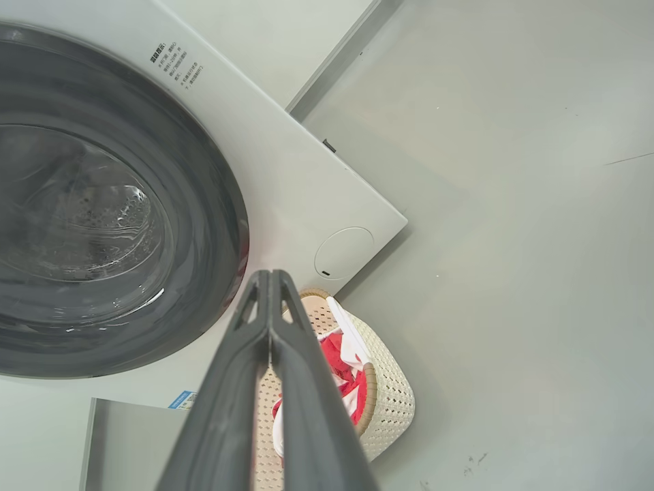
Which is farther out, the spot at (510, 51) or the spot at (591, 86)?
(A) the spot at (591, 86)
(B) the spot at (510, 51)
(B) the spot at (510, 51)
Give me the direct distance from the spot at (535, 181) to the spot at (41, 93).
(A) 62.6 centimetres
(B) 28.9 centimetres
(A) 62.6 centimetres
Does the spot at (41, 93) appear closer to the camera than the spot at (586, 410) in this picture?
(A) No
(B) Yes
(B) Yes
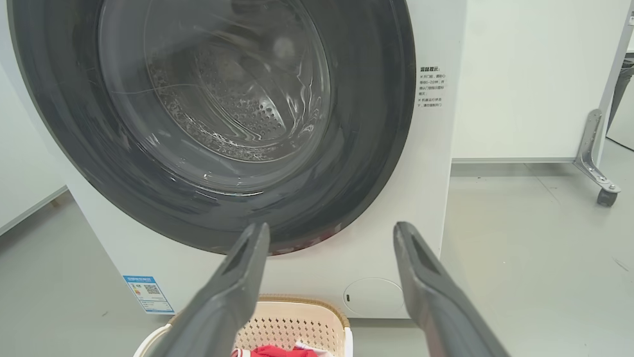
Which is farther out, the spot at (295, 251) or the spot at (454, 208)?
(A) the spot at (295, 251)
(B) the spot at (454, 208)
(B) the spot at (454, 208)
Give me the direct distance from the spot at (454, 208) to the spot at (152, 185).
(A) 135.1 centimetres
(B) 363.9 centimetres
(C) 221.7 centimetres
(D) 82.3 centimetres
(D) 82.3 centimetres
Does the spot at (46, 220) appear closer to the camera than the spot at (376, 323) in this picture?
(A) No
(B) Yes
(A) No
